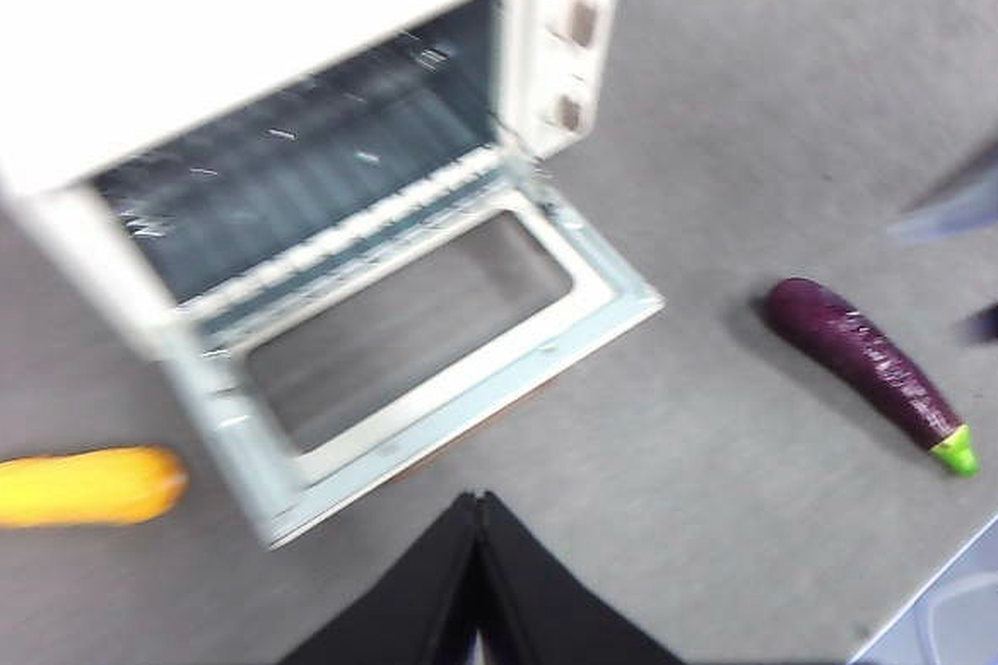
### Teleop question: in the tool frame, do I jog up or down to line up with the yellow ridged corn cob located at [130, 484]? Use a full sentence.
For pointing at the yellow ridged corn cob located at [130, 484], the required vertical shift in gripper coordinates is down.

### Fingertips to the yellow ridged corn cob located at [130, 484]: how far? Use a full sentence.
The gap from the gripper tips to the yellow ridged corn cob is around 0.403m.

